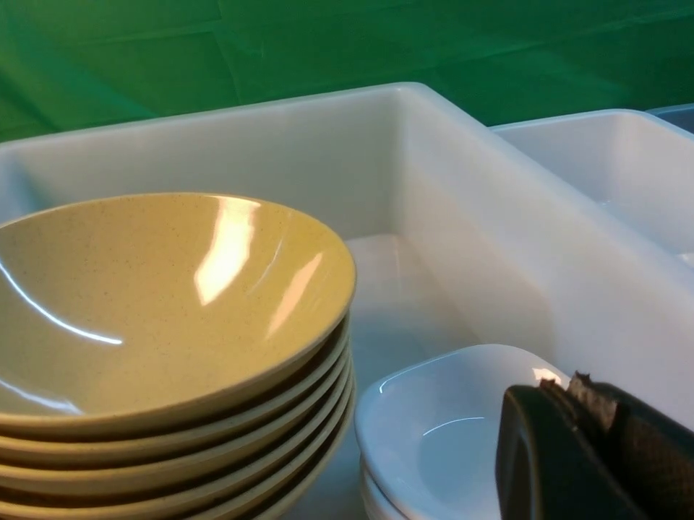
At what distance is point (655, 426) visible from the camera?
0.10 m

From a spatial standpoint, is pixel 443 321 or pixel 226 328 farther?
pixel 443 321

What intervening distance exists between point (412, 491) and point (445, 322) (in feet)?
0.76

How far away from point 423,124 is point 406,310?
164 mm

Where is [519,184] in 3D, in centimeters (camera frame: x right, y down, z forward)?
(11.1, -4.9, 42.8)

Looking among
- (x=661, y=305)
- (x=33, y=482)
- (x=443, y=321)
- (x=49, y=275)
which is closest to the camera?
(x=33, y=482)

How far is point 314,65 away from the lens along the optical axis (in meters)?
0.61

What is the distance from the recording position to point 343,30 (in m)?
0.60

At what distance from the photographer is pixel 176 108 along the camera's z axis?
60.5 cm

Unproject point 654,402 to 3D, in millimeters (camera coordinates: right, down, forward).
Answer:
(147, 69, 323)

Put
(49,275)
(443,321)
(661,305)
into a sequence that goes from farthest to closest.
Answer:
(443,321), (49,275), (661,305)

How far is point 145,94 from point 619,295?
0.44m

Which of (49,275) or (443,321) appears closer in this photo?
(49,275)

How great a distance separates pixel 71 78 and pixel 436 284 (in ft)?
1.22

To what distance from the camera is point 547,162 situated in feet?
2.24

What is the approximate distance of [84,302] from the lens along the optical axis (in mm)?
392

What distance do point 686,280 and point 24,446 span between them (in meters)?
0.29

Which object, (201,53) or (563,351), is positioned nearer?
(563,351)

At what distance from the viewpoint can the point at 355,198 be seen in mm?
651

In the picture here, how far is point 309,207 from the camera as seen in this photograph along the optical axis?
25.47 inches

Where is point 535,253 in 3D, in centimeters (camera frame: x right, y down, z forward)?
(11.7, -0.4, 41.6)

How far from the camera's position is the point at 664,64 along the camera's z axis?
67.7 centimetres

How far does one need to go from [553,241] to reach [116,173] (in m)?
0.40
